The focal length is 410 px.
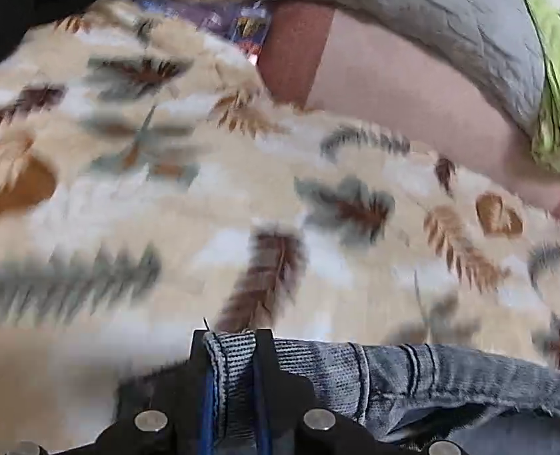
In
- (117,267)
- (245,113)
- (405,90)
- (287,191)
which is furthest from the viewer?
(405,90)

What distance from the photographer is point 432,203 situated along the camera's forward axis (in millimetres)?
586

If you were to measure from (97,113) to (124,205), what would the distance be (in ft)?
0.472

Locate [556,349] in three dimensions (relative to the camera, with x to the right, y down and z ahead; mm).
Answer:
(408, 170, 476)

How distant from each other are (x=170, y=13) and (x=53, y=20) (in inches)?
7.50

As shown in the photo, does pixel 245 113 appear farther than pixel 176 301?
Yes

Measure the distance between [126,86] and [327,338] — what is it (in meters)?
0.387

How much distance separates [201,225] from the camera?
38.0 cm

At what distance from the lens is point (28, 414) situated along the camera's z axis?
0.208 meters

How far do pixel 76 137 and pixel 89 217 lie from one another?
0.339 ft

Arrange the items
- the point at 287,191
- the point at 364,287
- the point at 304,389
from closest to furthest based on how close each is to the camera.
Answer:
1. the point at 304,389
2. the point at 364,287
3. the point at 287,191

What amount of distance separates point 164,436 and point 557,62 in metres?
0.821

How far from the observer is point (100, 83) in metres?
0.469

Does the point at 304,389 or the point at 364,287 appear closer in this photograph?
the point at 304,389

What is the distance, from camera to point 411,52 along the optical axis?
63.4cm

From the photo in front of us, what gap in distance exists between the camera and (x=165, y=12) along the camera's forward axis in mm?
573

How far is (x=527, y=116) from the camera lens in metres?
0.647

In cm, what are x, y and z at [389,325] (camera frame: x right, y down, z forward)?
(11.2, 9.7, 39.5)

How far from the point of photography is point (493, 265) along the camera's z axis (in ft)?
1.779

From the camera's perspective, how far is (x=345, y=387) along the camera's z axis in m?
0.144

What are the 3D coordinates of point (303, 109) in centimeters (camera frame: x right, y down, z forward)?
(4.1, -19.1, 64.8)

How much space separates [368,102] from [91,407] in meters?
0.615

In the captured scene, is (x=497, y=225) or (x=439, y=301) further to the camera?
(x=497, y=225)
